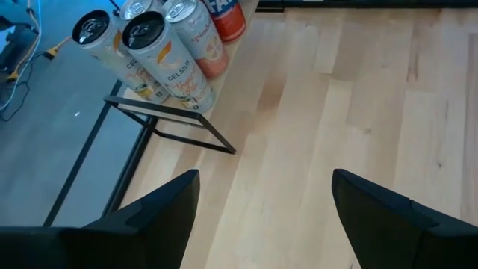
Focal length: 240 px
- Versus the silver can seen at (153, 43), is the red can seen at (229, 12) closer or farther in camera depth?
- Farther
- In this photo, with respect to the silver can seen at (153, 43), does the red can seen at (229, 12) appear left or right?
- Right
- With an aperture of 25 millimeters, is the gripper too narrow for the silver can seen at (153, 43)? Write 1 for yes and 0 for no.
- 1
